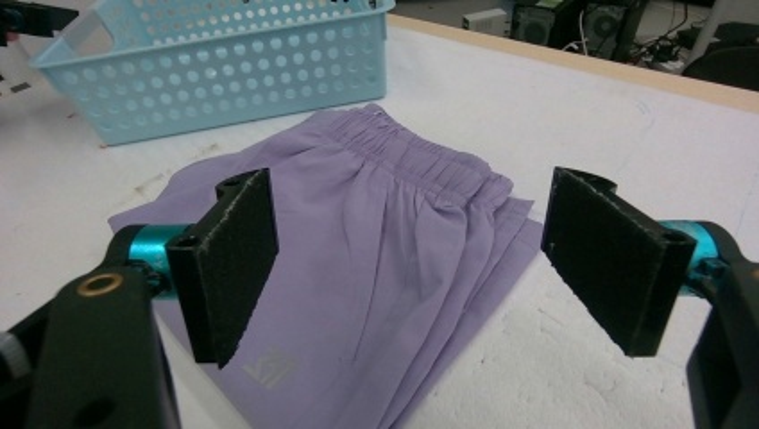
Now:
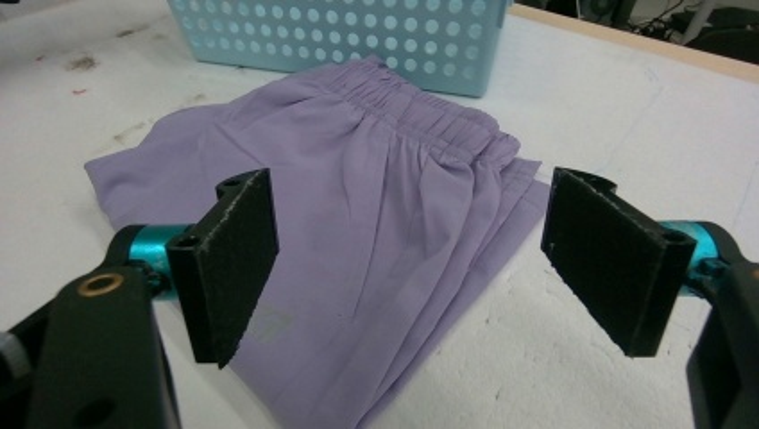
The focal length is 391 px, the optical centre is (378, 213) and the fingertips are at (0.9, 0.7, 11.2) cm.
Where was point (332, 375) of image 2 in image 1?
[333, 418]
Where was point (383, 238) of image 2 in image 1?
[382, 282]
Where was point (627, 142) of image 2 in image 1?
[620, 176]
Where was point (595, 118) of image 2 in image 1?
[588, 154]
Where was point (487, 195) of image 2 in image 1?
[481, 237]
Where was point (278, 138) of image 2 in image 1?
[284, 187]
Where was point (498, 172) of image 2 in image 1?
[491, 213]
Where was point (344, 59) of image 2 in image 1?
[346, 107]
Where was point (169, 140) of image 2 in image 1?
[184, 192]
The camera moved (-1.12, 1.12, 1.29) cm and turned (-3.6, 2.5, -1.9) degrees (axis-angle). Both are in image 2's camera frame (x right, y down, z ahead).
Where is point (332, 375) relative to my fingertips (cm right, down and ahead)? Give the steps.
Same point in image 1: (333, 418)
Lens distortion: small
Corrected for the turn = (333, 418) rotated by (3.6, -2.5, 1.9) degrees = (311, 387)
Parallax in x = 311 - 332 = -21 px
Pixels from centre = 311 - 378 = -67 px
Depth = (focal length * move right - pixels from centre * move ahead) / parallax = (391 * (-1.12) - (-67) * 1.29) / (-21) = (-437.92 - (-86.43)) / (-21) = -351.49 / (-21) = 16.7 cm
Right of the camera = (x - centre x) * depth / focal length = (332 - 378) * 16.7 / 391 = -2.0 cm
Down from the camera = (y - centre y) * depth / focal length = (375 - 213) * 16.7 / 391 = 6.9 cm
Offset = (right, down, depth) - fingertips = (-2.0, 6.9, 16.7) - (0.9, 0.7, 11.2) = (-2.9, 6.2, 5.5) cm
Is that point where the fingertips would close? no
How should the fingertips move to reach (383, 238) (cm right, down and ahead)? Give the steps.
Same point in image 1: (382, 282)
Lens distortion: small
Corrected for the turn = (382, 282) rotated by (3.6, -2.5, 1.9) degrees = (363, 257)
Parallax in x = 363 - 383 = -20 px
Pixels from centre = 363 - 378 = -15 px
Depth = (focal length * move right - pixels from centre * move ahead) / parallax = (391 * (-1.12) - (-15) * 1.29) / (-20) = (-437.92 - (-19.35)) / (-20) = -418.57 / (-20) = 20.9 cm
Right of the camera = (x - centre x) * depth / focal length = (383 - 378) * 20.9 / 391 = 0.3 cm
Down from the camera = (y - centre y) * depth / focal length = (238 - 213) * 20.9 / 391 = 1.3 cm
Offset = (right, down, depth) - fingertips = (0.3, 1.3, 20.9) - (0.9, 0.7, 11.2) = (-0.6, 0.6, 9.7) cm
Is that point where the fingertips would close? no
